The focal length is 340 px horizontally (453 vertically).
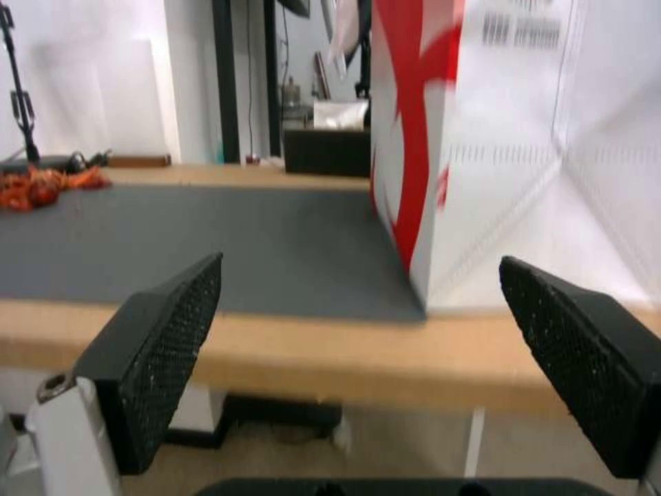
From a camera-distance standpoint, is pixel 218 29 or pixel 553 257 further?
pixel 218 29

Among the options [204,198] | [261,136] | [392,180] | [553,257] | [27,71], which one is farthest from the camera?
[261,136]

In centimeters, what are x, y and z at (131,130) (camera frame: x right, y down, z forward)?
(-53.1, -24.2, 87.0)

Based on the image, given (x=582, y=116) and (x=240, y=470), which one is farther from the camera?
(x=240, y=470)

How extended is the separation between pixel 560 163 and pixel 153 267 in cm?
37.9

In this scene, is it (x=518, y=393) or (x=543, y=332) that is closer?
(x=543, y=332)

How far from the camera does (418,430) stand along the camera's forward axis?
1.209m

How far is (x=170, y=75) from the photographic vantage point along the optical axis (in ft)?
2.829

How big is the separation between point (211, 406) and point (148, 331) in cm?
117.3

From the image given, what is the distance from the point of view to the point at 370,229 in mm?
446

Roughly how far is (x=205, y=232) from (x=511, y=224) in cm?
35.5

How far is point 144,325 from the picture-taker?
8.0cm

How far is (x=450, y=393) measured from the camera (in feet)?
0.730

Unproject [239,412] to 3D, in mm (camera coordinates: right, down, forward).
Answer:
(-341, 438, 1212)

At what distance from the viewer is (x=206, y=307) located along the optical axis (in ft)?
0.345

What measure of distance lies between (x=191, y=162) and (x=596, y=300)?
1027 mm

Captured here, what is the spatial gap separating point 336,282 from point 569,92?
0.215 meters

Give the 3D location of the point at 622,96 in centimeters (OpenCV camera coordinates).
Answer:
(20.9, -8.5, 23.8)

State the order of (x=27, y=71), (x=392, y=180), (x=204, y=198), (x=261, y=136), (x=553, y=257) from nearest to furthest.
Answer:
1. (x=553, y=257)
2. (x=392, y=180)
3. (x=204, y=198)
4. (x=27, y=71)
5. (x=261, y=136)

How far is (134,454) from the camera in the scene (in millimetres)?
71

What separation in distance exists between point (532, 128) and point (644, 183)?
10.1 centimetres

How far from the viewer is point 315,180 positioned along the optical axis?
72.2 cm

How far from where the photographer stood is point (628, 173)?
0.832 ft
